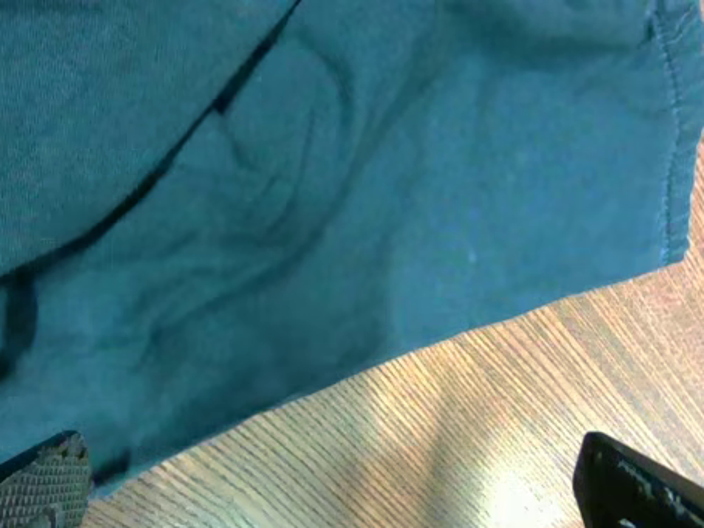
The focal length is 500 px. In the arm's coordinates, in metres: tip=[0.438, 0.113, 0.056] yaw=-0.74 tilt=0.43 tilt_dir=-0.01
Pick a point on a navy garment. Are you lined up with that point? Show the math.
Navy garment: at (197, 200)
Spot straight below the gripper: (271, 363)
Error right in the image ≈ -0.021 m
Error up in the image ≈ 0.048 m
Image right, in the arm's axes = (cos(yaw), sin(yaw)) = (cos(-0.74), sin(-0.74)) = (0.738, -0.674)
Image up, in the arm's axes = (-sin(yaw), cos(yaw)) = (0.674, 0.738)
Move = error right × image right + error up × image up = -0.021 × (0.738, -0.674) + 0.048 × (0.674, 0.738) = (0.017, 0.050) m
New position = tip + move = (0.438, 0.113) + (0.017, 0.050) = (0.455, 0.163) m
Length of the move = √(0.017² + 0.050²) = 0.053 m
Lined up (within 0.02 m)? 0.053 ≥ 0.02, so no
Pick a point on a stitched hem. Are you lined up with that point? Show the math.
Stitched hem: at (692, 82)
Spot straight below the gripper: (271, 363)
Error right in the image ≈ 0.148 m
Error up in the image ≈ 0.089 m
Image right, in the arm's axes = (cos(yaw), sin(yaw)) = (cos(-0.74), sin(-0.74)) = (0.738, -0.674)
Image up, in the arm's axes = (-sin(yaw), cos(yaw)) = (0.674, 0.738)
Move = error right × image right + error up × image up = 0.148 × (0.738, -0.674) + 0.089 × (0.674, 0.738) = (0.169, -0.034) m
New position = tip + move = (0.438, 0.113) + (0.169, -0.034) = (0.607, 0.079) m
Length of the move = √(0.169² + (-0.034)²) = 0.172 m
Lined up (within 0.02 m)? 0.172 ≥ 0.02, so no
